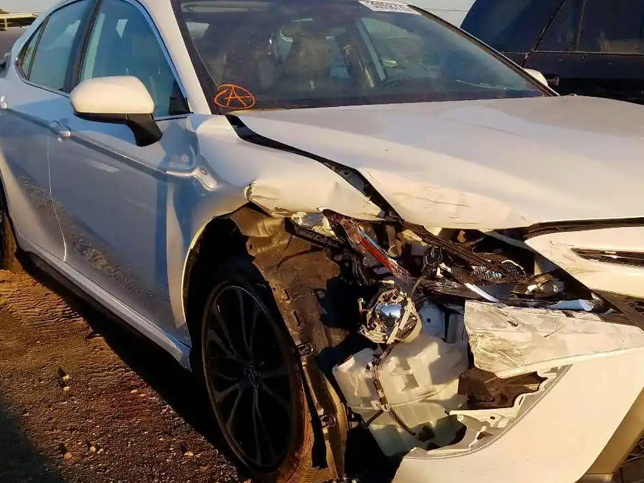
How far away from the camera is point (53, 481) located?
302cm

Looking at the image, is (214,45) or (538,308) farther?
(214,45)

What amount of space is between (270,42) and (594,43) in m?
3.18

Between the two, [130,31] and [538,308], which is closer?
[538,308]

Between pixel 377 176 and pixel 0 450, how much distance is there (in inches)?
76.1

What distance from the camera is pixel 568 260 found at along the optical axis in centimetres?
206

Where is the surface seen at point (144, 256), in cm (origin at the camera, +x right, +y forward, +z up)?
(-66, 322, -6)

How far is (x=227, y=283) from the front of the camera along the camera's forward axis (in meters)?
2.74

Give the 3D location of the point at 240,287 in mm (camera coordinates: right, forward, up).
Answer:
(-254, 2678, -146)

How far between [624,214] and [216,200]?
1.23 m

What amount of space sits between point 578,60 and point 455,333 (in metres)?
4.10

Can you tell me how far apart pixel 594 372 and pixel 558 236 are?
0.35 m

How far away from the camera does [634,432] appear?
2035 millimetres

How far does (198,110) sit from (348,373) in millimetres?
1150

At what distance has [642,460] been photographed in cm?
211

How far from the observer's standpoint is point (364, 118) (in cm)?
280

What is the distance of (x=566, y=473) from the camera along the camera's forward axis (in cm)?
204

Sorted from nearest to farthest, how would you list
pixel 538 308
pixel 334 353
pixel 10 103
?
pixel 538 308, pixel 334 353, pixel 10 103

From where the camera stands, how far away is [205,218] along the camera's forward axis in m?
2.73

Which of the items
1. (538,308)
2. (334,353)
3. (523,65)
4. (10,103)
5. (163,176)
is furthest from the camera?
(523,65)

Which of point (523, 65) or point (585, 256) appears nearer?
point (585, 256)

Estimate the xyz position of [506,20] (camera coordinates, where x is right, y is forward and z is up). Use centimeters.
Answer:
(142, 643, 171)

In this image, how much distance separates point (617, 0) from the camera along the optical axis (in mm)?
5555
